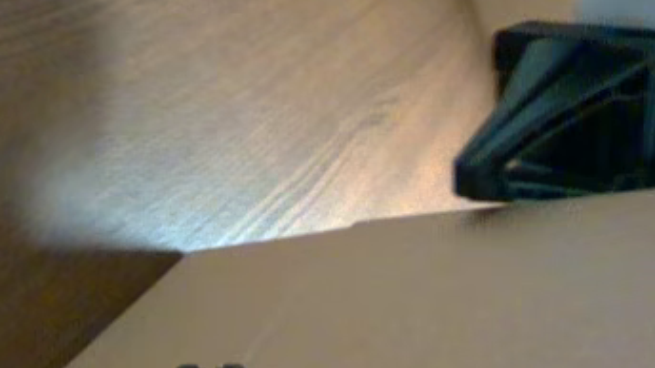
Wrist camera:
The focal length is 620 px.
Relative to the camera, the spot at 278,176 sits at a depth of four hundred eight millimetres.
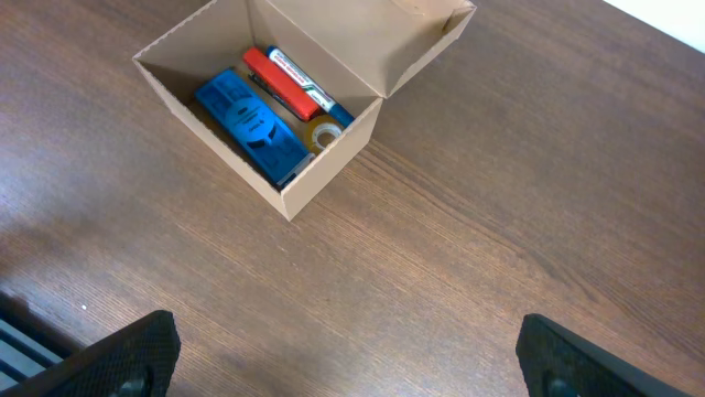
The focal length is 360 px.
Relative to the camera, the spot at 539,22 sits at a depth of five hundred six millimetres.
